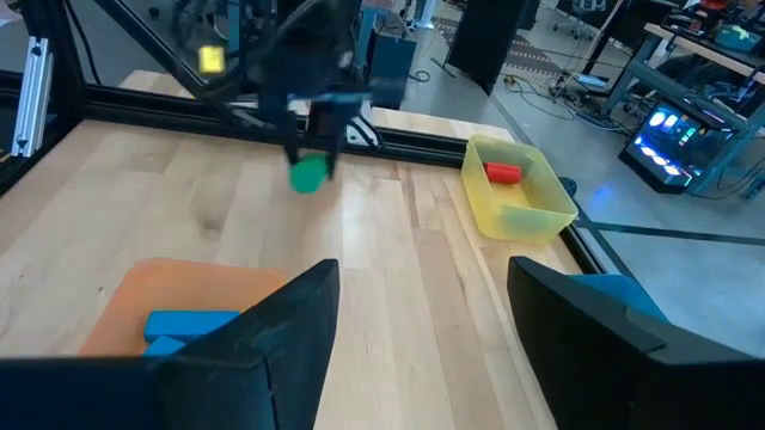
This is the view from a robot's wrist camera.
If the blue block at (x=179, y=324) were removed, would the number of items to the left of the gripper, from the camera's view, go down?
Yes
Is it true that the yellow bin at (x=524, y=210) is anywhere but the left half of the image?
Yes
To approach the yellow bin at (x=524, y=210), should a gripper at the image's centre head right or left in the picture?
Right
